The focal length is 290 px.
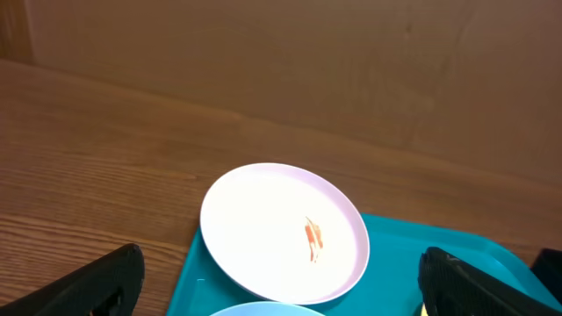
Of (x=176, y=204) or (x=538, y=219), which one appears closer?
(x=176, y=204)

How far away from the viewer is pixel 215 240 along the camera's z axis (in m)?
0.276

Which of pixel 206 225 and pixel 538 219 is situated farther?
pixel 538 219

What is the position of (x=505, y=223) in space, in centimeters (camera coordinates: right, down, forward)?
(37.2, 10.8, 47.1)

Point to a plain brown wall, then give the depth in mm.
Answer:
(351,70), 565 mm

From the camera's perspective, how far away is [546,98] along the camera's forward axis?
58.9 cm

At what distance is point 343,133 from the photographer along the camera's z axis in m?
0.628

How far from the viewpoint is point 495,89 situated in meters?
0.581

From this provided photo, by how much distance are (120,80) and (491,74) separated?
74.9 cm

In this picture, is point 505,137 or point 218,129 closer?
point 218,129

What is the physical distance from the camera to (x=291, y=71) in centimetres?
56.7

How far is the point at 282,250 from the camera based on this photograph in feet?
0.986

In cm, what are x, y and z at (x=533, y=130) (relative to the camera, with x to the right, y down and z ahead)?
(55.4, -6.3, 62.2)

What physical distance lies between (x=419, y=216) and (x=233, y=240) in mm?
293

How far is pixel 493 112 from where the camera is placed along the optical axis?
60.4 centimetres

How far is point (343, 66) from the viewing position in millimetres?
561

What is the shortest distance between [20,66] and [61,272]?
1.695 ft

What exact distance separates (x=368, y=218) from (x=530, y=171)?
1.859ft
